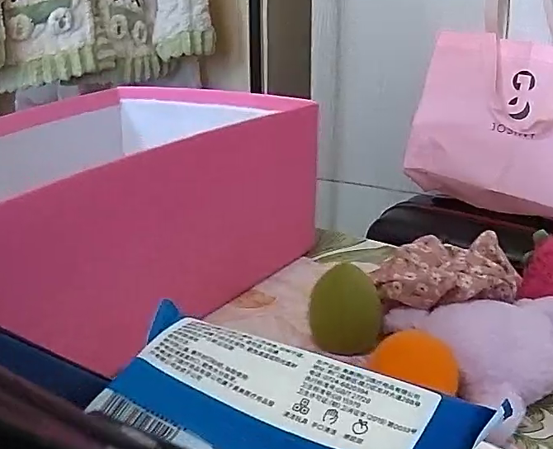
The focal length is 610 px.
**Question:** For this image, is the box near <105, 231> less than 70 cm away from the camera?
A) No
B) Yes
**Answer:** B)

**Question:** Check the photo: how much farther is point <519, 93> than the blue wipes pack near <303, 437>?
A) 147.8 cm
B) 300.1 cm
C) 35.9 cm
D) 72.8 cm
**Answer:** D)

**Question:** Which has more distance from the camera: the pink bag near <522, 132> or point <384, 437>?
A) point <384, 437>
B) the pink bag near <522, 132>
**Answer:** B)

